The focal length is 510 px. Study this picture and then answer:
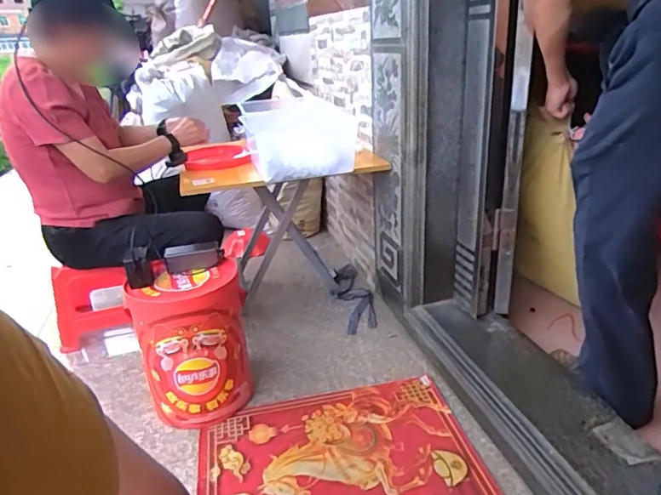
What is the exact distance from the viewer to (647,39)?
2.393 feet

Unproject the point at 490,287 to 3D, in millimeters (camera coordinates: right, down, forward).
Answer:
(445, 110, 1412)

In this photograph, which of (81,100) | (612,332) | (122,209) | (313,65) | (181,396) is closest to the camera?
(612,332)

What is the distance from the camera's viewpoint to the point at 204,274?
119.9cm

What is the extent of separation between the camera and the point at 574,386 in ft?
3.904

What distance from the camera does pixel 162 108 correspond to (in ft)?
6.898

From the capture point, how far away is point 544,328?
61.56 inches

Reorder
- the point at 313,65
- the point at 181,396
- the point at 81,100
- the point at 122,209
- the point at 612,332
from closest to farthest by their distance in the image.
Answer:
the point at 612,332, the point at 181,396, the point at 81,100, the point at 122,209, the point at 313,65

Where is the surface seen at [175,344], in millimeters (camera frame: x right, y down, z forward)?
(-341, 215, 1120)

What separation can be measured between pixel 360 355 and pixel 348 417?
264 millimetres

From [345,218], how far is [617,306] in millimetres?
1182

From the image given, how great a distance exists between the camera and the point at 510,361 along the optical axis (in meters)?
1.318

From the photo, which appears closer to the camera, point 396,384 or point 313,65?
point 396,384

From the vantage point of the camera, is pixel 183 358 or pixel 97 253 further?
pixel 97 253

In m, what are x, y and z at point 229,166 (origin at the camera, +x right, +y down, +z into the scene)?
(-0.307, -0.247, 1.541)

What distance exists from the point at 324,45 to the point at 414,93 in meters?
0.756

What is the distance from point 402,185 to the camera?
1425mm

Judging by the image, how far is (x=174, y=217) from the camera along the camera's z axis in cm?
141.5

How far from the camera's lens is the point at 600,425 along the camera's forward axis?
1036 millimetres

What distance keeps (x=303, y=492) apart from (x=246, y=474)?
0.439ft

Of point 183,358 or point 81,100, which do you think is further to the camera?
point 81,100

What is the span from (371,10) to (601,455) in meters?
1.196

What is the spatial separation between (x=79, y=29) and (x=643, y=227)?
1.373 metres
